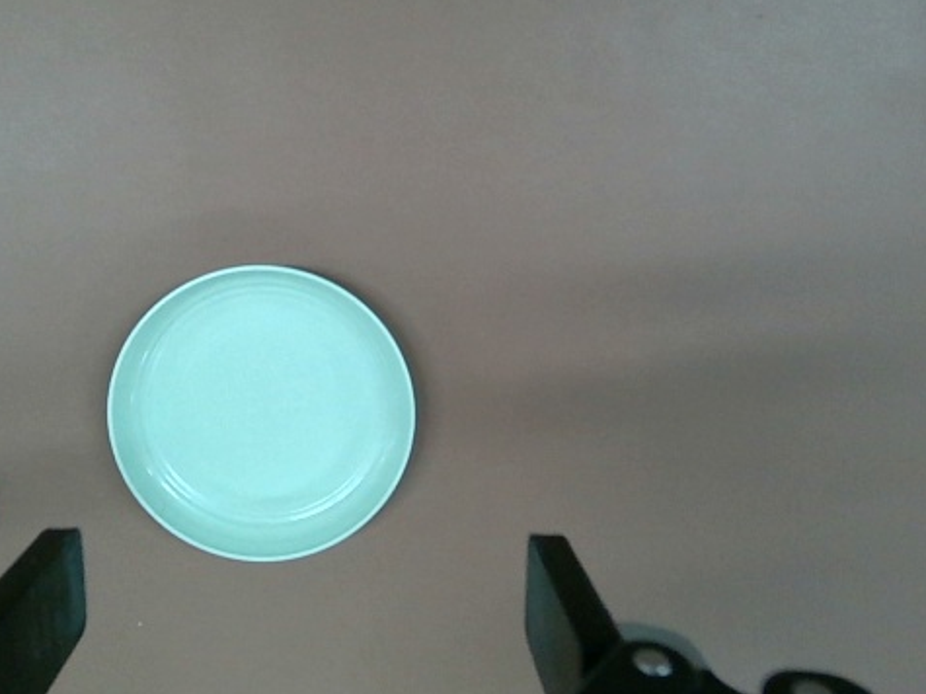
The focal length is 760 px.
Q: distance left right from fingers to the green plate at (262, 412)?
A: left 0.053 meters
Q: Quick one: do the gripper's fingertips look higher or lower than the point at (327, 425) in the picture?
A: lower
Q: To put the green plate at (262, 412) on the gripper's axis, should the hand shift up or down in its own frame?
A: down
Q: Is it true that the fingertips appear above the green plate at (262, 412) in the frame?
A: no
